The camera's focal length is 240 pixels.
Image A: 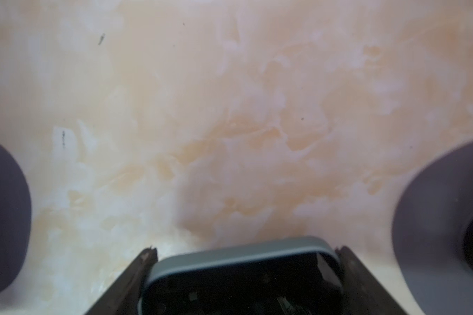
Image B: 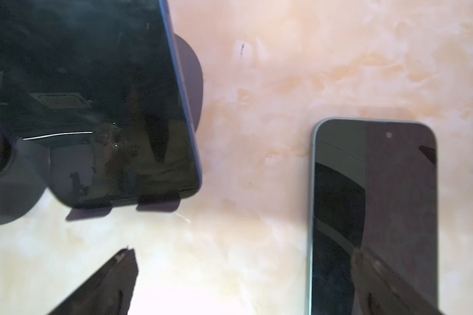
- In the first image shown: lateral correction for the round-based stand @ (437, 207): Right.
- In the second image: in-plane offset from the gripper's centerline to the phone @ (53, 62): 6 centimetres left, then 7 centimetres up.
